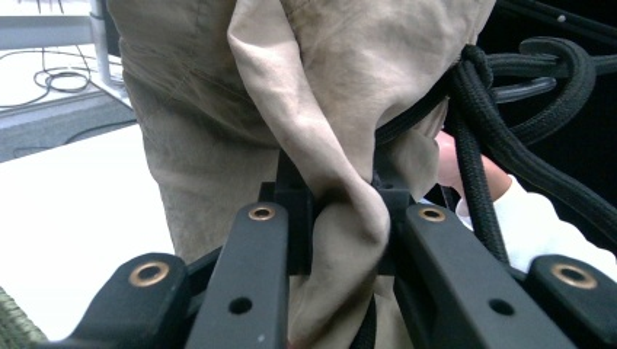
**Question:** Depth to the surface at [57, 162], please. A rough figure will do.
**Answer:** That's 18 inches.

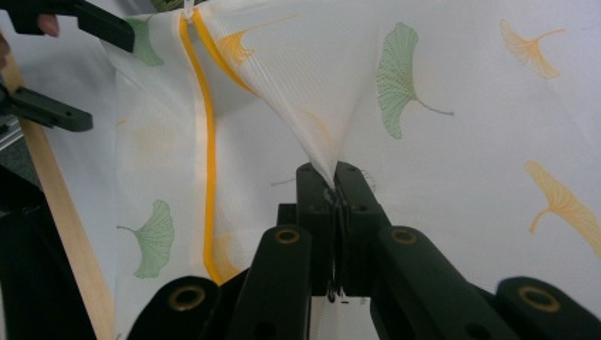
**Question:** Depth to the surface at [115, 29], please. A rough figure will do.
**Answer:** That's 9 inches.

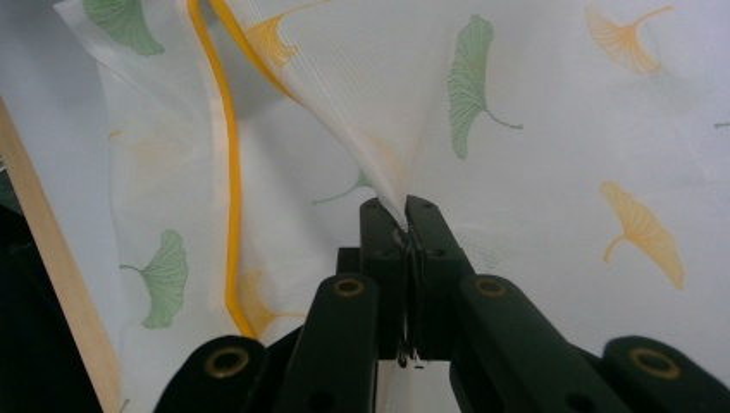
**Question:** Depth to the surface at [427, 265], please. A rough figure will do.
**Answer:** That's 3 inches.

